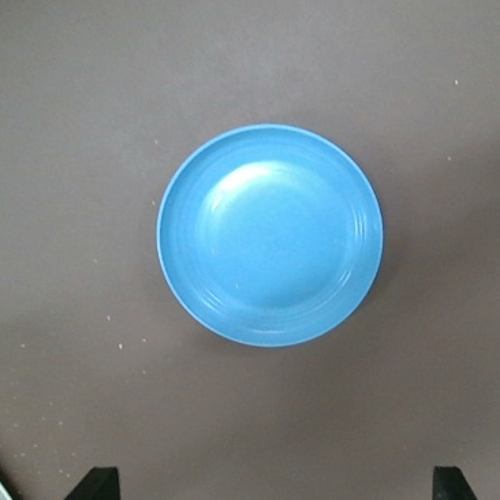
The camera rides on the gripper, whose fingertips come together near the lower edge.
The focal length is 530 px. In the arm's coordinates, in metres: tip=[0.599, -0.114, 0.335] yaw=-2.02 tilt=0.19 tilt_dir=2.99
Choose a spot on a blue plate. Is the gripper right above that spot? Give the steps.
Blue plate: at (272, 224)
Going straight down, the gripper lands at: (278, 247)
Error right in the image ≈ -0.005 m
Error up in the image ≈ 0.021 m
Image right, in the arm's axes = (cos(yaw), sin(yaw)) = (cos(-2.02), sin(-2.02)) = (-0.434, -0.901)
Image up, in the arm's axes = (-sin(yaw), cos(yaw)) = (0.901, -0.434)
Move = error right × image right + error up × image up = -0.005 × (-0.434, -0.901) + 0.021 × (0.901, -0.434) = (0.021, -0.005) m
New position = tip + move = (0.599, -0.114) + (0.021, -0.005) = (0.620, -0.119) m
Distance to move = √(0.021² + (-0.005)²) = 0.022 m
Lined up (within 0.02 m)? 0.022 ≥ 0.02, so no
